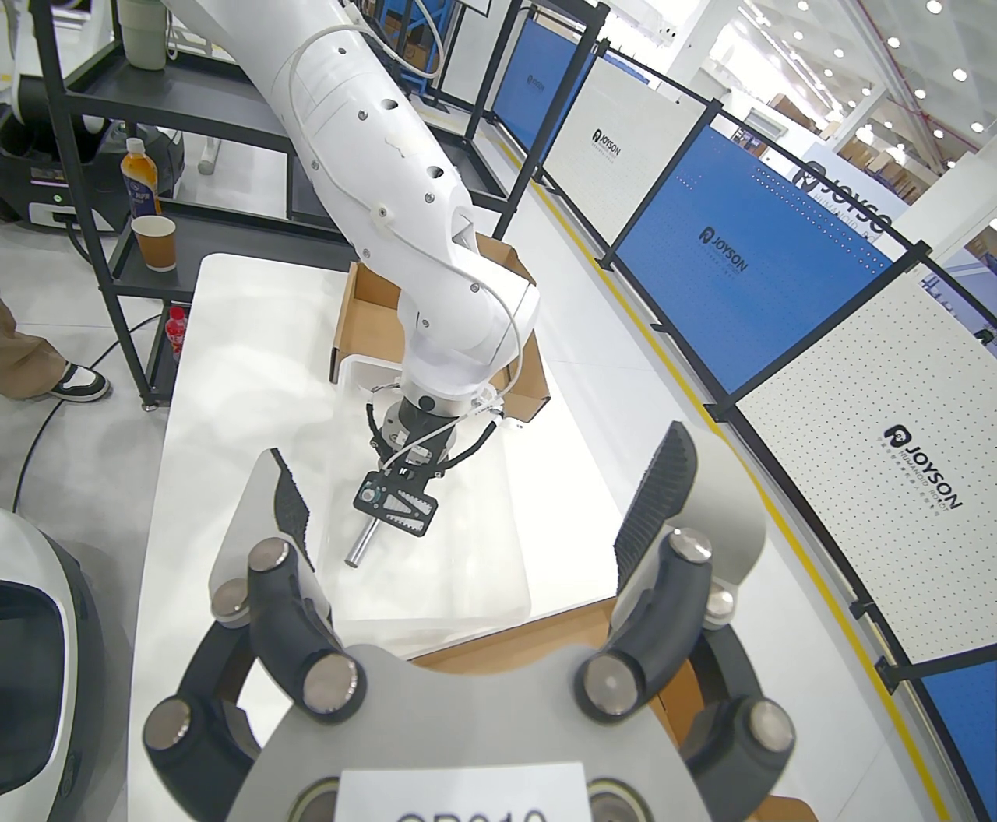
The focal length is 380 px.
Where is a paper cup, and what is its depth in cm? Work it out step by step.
Location: (157, 232)
Opposite edges: (153, 215), (155, 270)
Size in pixels = √((155 - 153)² + (270 - 215)²) = 55 px
Actual size ≈ 10.4 cm
Distance from the camera = focal length × actual size / size in pixels = 380 × 10.4 / 55 = 71.9 cm
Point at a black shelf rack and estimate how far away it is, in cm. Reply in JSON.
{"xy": [202, 95], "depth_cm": 61.4}
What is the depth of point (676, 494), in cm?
8.2
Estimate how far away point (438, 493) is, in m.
0.462
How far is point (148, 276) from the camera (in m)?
0.698
